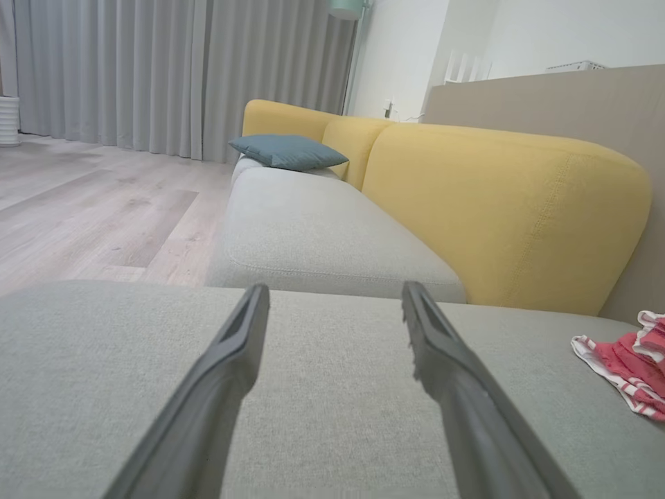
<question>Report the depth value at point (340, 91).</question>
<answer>Approx. 142.4 inches.</answer>
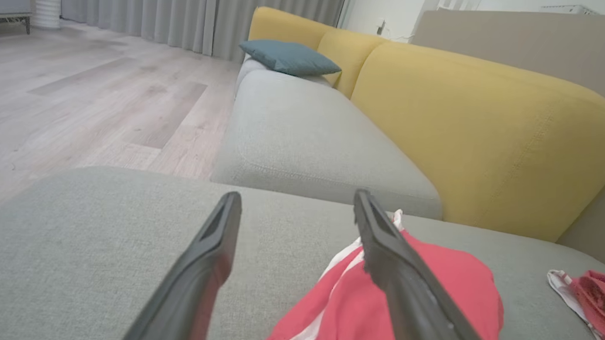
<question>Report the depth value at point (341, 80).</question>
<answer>Approx. 71.2 inches.</answer>
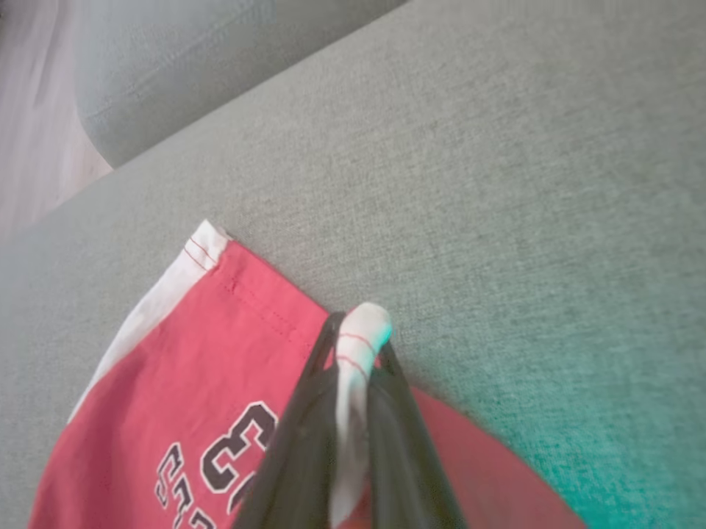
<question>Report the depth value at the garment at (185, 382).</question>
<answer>Approx. 5.2 inches.</answer>
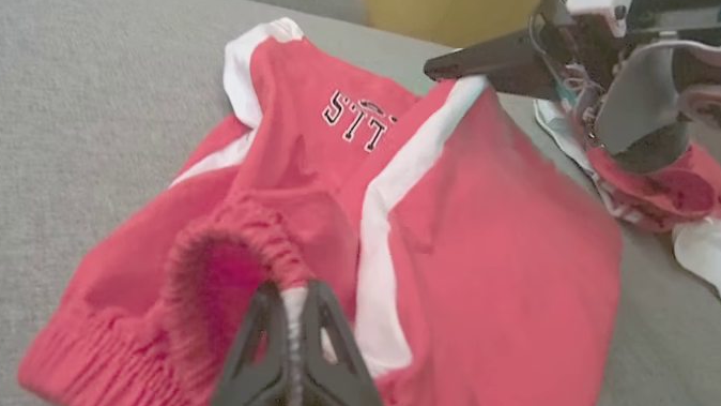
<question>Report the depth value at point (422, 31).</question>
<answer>Approx. 27.4 inches.</answer>
